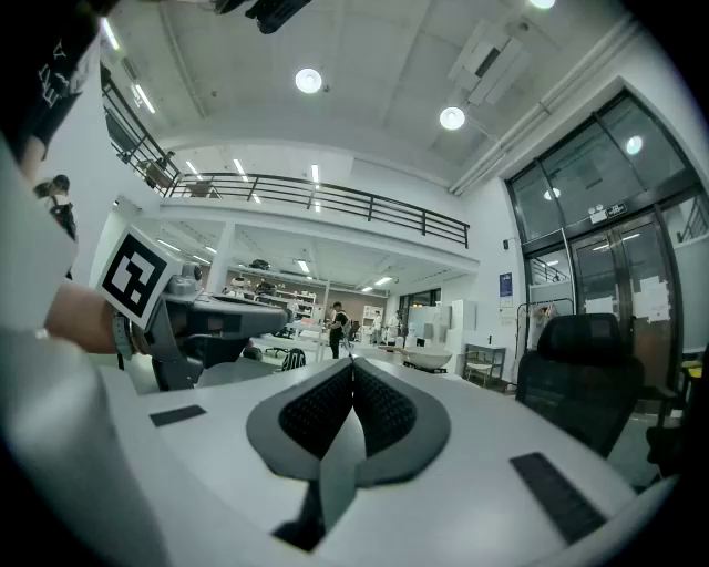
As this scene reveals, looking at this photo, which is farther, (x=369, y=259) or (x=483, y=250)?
(x=369, y=259)

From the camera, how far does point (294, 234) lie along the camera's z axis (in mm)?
2845

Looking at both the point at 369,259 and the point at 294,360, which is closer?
the point at 294,360

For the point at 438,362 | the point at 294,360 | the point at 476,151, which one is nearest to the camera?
the point at 438,362

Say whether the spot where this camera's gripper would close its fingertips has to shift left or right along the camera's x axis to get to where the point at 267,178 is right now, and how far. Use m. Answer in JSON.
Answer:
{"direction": "left", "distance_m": 1.897}

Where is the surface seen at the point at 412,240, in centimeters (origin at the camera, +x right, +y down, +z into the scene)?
(105.9, -69.7, 306.1)

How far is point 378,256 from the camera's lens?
4017 millimetres

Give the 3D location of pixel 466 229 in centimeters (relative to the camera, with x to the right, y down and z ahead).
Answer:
(279.0, -121.1, 373.2)

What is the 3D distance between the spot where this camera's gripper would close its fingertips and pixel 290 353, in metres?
2.470

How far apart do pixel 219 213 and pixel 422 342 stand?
612.3cm

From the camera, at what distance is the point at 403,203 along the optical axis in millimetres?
3446

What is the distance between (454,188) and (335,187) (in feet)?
10.406

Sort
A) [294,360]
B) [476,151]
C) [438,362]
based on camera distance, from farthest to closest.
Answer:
[476,151] > [294,360] > [438,362]

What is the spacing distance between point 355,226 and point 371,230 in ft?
1.010

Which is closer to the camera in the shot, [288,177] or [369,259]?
[288,177]

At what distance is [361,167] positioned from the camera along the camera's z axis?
12.050ft

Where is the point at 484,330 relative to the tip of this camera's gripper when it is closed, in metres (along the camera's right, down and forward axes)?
(2.587, 1.022, 2.723)

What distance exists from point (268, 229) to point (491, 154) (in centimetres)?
482.1

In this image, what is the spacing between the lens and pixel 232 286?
8.265 ft

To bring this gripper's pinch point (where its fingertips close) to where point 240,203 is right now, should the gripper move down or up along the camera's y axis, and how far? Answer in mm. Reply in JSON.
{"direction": "up", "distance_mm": 1422}

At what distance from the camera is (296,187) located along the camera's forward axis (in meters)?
3.135

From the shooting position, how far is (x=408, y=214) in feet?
11.365

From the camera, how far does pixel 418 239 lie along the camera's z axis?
3091mm

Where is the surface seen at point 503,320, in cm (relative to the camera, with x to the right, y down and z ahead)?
(268.1, 79.1, 244.4)

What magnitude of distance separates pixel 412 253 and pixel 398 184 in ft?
6.271

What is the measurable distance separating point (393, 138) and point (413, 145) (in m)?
0.575

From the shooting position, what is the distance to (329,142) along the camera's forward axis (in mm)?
3311
